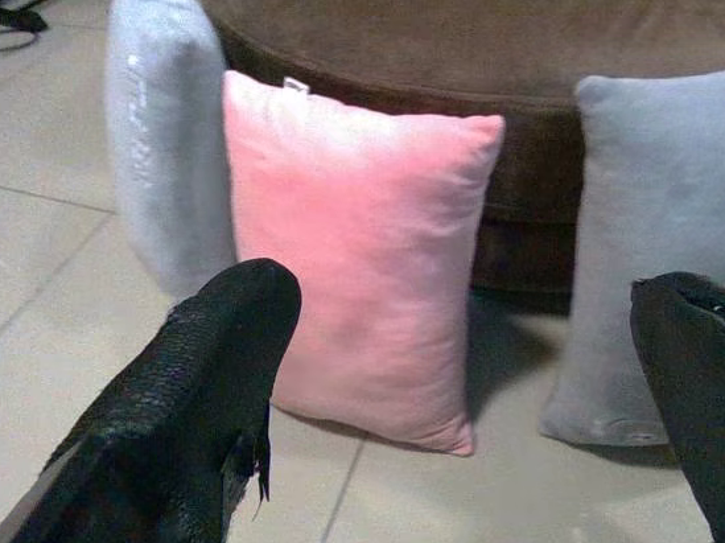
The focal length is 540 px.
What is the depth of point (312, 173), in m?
0.447
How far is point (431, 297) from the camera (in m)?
0.488
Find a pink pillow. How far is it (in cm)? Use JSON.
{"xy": [362, 198], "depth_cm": 43.7}
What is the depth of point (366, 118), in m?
0.449
